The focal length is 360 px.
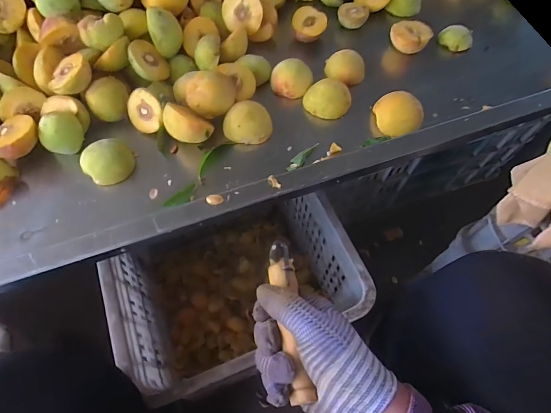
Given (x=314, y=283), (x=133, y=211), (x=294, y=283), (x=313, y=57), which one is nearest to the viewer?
(x=294, y=283)

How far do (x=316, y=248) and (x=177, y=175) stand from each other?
0.319 meters

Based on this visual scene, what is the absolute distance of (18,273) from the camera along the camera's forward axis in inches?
13.49

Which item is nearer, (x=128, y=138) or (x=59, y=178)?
(x=59, y=178)

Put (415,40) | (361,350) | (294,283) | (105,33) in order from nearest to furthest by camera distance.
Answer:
(361,350) < (294,283) < (105,33) < (415,40)

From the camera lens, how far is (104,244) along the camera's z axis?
0.361 m

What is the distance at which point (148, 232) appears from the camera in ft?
1.205

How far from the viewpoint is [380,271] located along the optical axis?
0.803 metres

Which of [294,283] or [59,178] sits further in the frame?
[59,178]

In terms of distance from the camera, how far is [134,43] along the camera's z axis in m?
0.489

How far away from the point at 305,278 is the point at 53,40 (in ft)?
1.968

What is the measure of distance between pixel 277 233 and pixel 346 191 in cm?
19.3

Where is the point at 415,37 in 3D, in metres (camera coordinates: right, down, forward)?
(0.215, -0.260, 0.548)

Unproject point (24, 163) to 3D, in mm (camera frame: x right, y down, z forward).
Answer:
(-337, -57, 478)

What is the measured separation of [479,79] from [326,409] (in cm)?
58.8

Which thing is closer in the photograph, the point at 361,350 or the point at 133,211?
the point at 361,350

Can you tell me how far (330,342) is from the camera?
266 mm

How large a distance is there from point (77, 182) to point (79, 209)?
0.044 m

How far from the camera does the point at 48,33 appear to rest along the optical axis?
471 millimetres

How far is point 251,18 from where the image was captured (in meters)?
0.543

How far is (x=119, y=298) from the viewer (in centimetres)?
51.4

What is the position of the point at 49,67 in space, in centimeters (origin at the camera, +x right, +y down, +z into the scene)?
(-30.2, -18.5, 47.6)

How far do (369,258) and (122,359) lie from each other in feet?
1.851
